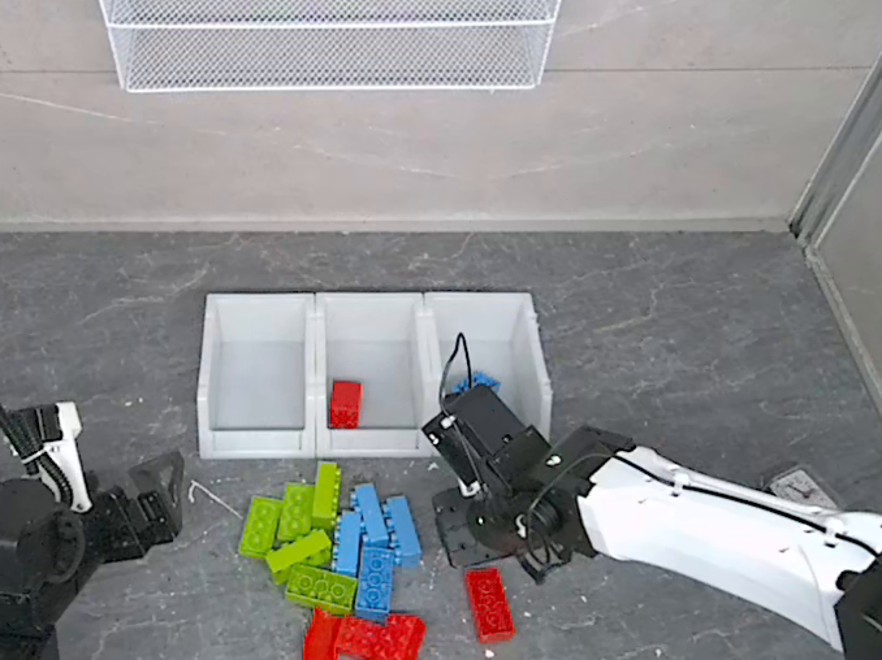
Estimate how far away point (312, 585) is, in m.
0.901
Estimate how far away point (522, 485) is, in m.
0.659
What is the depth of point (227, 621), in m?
0.903
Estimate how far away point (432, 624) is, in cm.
89.6
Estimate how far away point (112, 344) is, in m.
1.113
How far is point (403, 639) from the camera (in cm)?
85.5
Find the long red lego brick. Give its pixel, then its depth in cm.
(489, 600), 90.2 cm
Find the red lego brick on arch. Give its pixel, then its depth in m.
(393, 645), 0.861 m
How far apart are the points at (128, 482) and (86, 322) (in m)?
0.232
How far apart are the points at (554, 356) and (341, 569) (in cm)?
38.0
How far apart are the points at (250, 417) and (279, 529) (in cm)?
13.9
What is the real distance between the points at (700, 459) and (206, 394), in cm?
53.4
